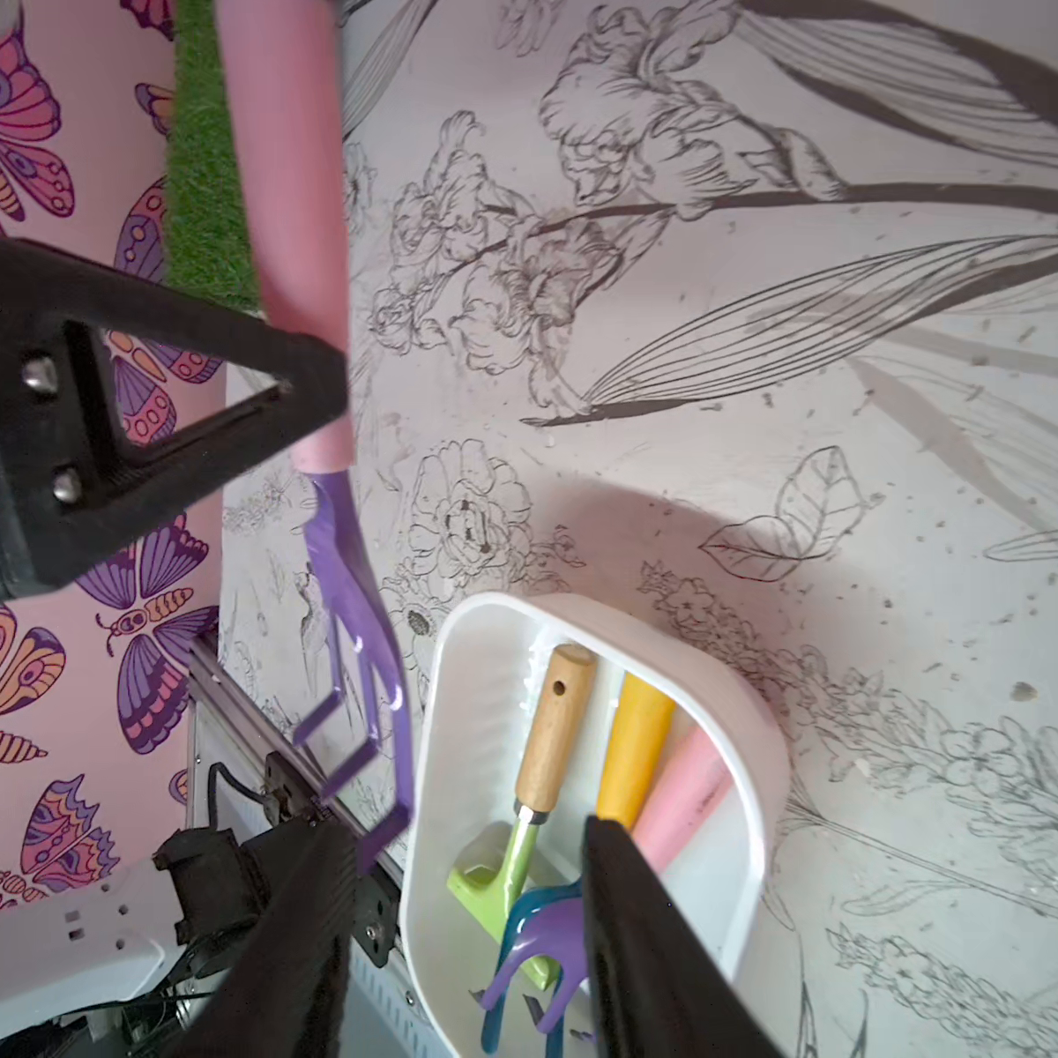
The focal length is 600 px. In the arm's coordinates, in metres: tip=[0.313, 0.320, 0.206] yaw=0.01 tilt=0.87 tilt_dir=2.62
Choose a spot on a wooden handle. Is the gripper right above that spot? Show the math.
Wooden handle: at (562, 703)
Where the gripper would land: (833, 634)
Offset right in the image ≈ -0.110 m
Offset up in the image ≈ -0.049 m
Image right, in the arm's axes = (cos(yaw), sin(yaw)) = (cos(0.01), sin(0.01)) = (1.000, 0.010)
Image up, in the arm's axes = (-sin(yaw), cos(yaw)) = (-0.010, 1.000)
Move = offset right × image right + offset up × image up = -0.110 × (1.000, 0.010) + (-0.049) × (-0.010, 1.000) = (-0.110, -0.050) m
New position = tip + move = (0.313, 0.320) + (-0.110, -0.050) = (0.203, 0.270) m
Distance to move = √((-0.110)² + (-0.050)²) = 0.121 m
Lined up (within 0.02 m)? 0.121 ≥ 0.02, so no
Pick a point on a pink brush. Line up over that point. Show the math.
Pink brush: at (691, 787)
Where the gripper would land: (833, 634)
Offset right in the image ≈ -0.041 m
Offset up in the image ≈ -0.063 m
Image right, in the arm's axes = (cos(yaw), sin(yaw)) = (cos(0.01), sin(0.01)) = (1.000, 0.010)
Image up, in the arm's axes = (-sin(yaw), cos(yaw)) = (-0.010, 1.000)
Move = offset right × image right + offset up × image up = -0.041 × (1.000, 0.010) + (-0.063) × (-0.010, 1.000) = (-0.040, -0.063) m
New position = tip + move = (0.313, 0.320) + (-0.040, -0.063) = (0.273, 0.257) m
Distance to move = √((-0.040)² + (-0.063)²) = 0.075 m
Already lined up (within 0.02 m)? 0.075 ≥ 0.02, so no
